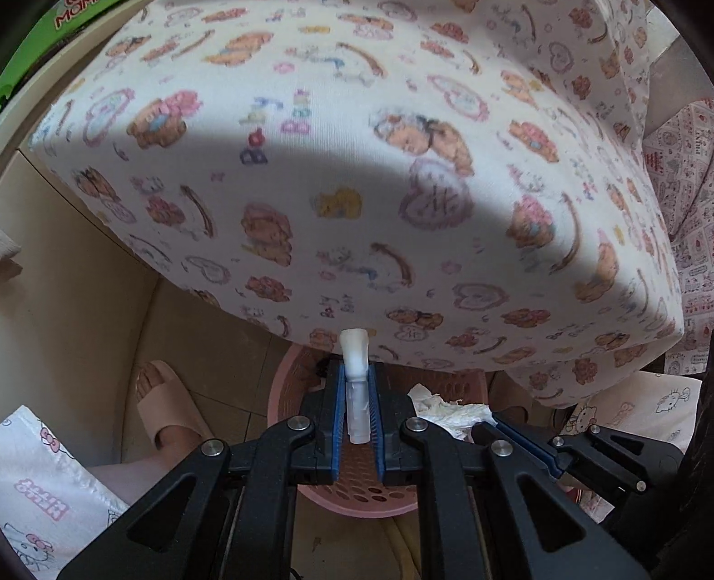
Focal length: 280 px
[request] how far the surface at (357, 411) from the surface at (166, 200)
Answer in inches.
[reply] Around 5.0 in.
[request] Check whether the distance from the camera to the surface at (166, 200) exceeds 2.6 in.
[reply] Yes.
[request] Of the surface at (438, 304) and the surface at (357, 411), which sits deeper in the scene?
[reply] I'd go with the surface at (438, 304).
[request] Give me the depth of the surface at (397, 144). Answer in inches.
[reply] That's 3.3 in.
[request] how much farther is the surface at (308, 514) compared to the surface at (298, 84)
Answer in inches.
[reply] Depth difference is 11.9 in.
[request] What's the depth of the surface at (262, 84) in this frame? Answer in inches.
[reply] The depth is 3.2 in.
